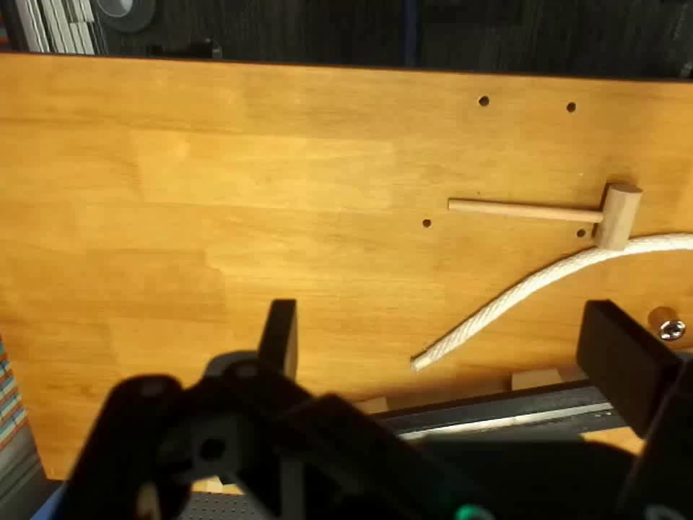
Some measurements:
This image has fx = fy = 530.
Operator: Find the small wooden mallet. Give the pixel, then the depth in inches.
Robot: (619, 217), 20.4 inches
